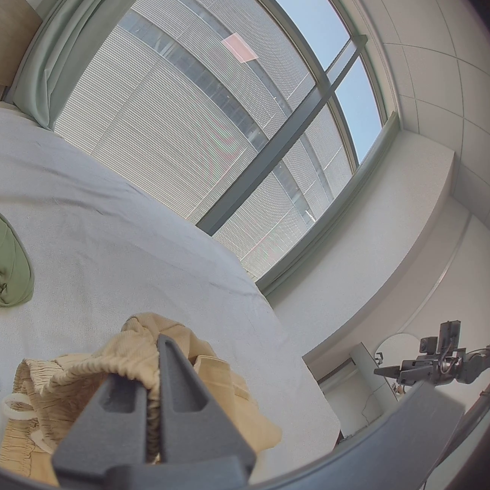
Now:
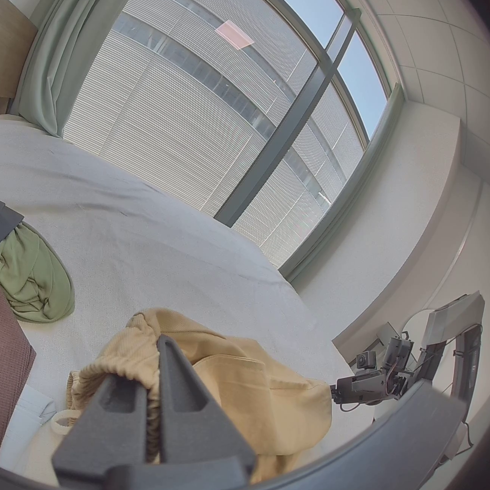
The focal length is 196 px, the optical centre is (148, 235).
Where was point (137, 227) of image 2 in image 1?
[111, 227]
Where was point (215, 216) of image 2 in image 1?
[198, 223]
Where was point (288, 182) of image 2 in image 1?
[276, 197]
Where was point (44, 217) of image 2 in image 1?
[18, 208]
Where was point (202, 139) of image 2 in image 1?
[191, 146]
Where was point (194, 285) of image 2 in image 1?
[159, 289]
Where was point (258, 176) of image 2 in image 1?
[243, 189]
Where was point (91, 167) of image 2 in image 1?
[76, 164]
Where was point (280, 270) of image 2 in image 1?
[257, 283]
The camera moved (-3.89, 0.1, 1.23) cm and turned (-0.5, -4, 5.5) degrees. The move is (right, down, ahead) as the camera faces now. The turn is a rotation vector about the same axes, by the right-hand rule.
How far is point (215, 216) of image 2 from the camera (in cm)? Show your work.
Match in image 1: (198, 223)
Lens distortion: small
With the camera's turn undone = (198, 223) rotated by (0.5, 4, -5.5) degrees = (211, 216)
Shift in x = 211 - 215 = -4 px, too small to triangulate
Depth ≈ 154.5 cm
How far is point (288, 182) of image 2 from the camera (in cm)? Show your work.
Match in image 1: (276, 197)
Lens distortion: too large to triangulate
Depth ≈ 135.7 cm
